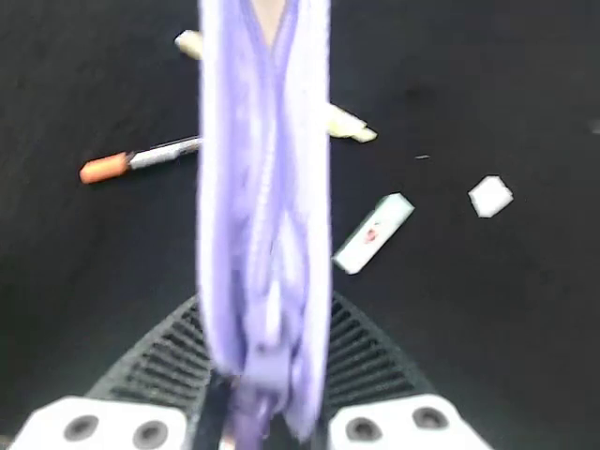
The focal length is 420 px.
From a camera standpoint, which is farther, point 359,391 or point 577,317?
point 577,317

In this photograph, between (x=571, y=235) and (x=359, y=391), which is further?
(x=571, y=235)

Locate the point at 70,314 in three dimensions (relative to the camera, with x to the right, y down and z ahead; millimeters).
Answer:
(-146, 62, 278)

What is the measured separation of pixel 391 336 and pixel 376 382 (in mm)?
222

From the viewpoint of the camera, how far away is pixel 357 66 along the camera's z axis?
0.309 metres

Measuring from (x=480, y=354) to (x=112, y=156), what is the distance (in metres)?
0.292

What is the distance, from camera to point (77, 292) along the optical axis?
0.915 feet

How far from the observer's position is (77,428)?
2.91 inches

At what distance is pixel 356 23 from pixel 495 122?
12.7 centimetres

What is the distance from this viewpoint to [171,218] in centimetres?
28.7

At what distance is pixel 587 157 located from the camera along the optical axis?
0.329 metres

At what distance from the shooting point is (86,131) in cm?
28.2

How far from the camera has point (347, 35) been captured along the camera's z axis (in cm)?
30.9

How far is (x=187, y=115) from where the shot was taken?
0.291 meters

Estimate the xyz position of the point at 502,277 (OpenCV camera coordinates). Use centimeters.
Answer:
(15.3, 4.2, 31.3)

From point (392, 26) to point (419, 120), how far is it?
2.85 inches

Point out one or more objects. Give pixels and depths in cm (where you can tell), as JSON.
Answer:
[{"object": "stick", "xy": [350, 121], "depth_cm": 29.9}, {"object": "pen", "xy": [141, 161], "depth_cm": 28.5}, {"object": "pouch", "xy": [263, 187]}, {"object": "white eraser", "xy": [374, 232], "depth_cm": 29.2}, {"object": "small white scrap", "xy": [490, 198], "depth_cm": 31.5}]
